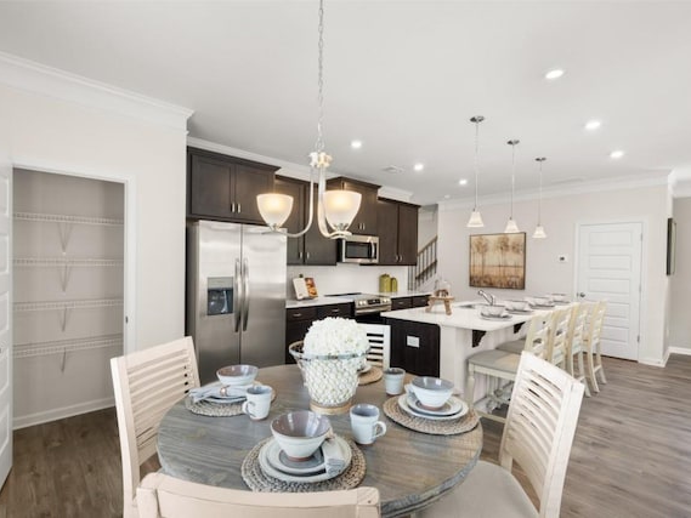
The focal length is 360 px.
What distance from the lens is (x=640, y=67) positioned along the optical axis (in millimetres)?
2354

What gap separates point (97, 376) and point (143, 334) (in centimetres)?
95

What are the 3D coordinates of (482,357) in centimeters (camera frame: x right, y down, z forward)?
(121, 87, 325)

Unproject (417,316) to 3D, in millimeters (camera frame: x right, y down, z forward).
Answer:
(657, 527, 3377)

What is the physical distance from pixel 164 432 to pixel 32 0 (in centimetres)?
214

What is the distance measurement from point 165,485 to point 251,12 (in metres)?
2.05

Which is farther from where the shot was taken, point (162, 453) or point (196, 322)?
point (196, 322)

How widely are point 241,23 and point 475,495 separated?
2.44 meters

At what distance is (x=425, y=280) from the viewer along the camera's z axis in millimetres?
8953

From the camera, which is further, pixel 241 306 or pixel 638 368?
pixel 638 368

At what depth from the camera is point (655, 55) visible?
7.28 feet

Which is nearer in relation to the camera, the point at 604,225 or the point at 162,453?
the point at 162,453

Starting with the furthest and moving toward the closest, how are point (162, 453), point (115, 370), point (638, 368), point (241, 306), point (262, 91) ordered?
point (638, 368) > point (241, 306) > point (262, 91) > point (115, 370) > point (162, 453)

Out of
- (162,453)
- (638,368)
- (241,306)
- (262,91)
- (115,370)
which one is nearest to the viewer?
(162,453)

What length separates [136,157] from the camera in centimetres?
284

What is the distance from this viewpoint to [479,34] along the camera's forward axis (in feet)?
6.58

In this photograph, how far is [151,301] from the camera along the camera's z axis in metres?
2.91

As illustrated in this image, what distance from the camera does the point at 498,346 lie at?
3.70 metres

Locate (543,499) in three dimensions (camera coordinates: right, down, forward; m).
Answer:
(0.66, 0.81, 1.24)

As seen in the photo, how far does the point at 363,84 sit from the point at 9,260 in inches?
102

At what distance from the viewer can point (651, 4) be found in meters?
1.79

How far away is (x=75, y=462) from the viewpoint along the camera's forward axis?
7.96 ft

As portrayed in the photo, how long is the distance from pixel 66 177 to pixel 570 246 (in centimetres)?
667
